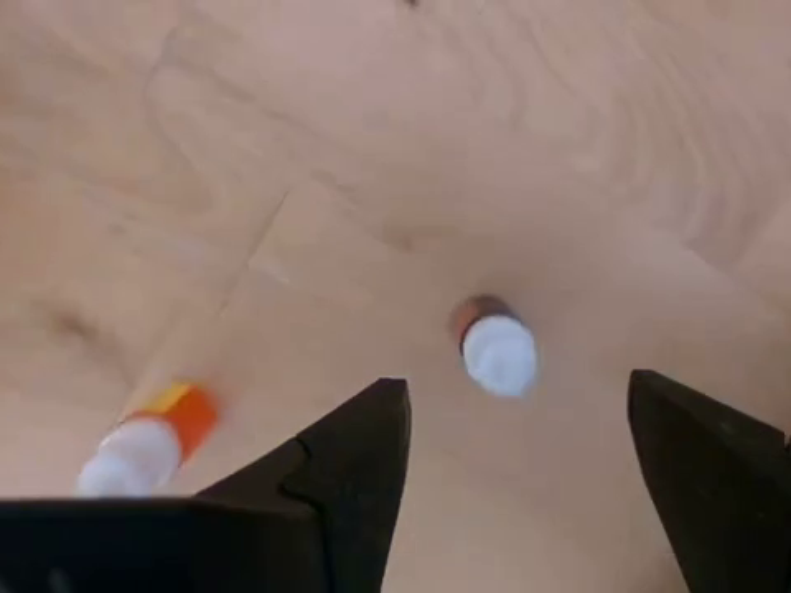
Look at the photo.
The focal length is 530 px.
Q: To move the orange bottle seen at 147,443 farther from the frame's centre, would a left or right pan of the camera help?
A: right
Q: If only the right half of the picture were kept, would the orange bottle seen at 147,443 be cropped out?
A: yes
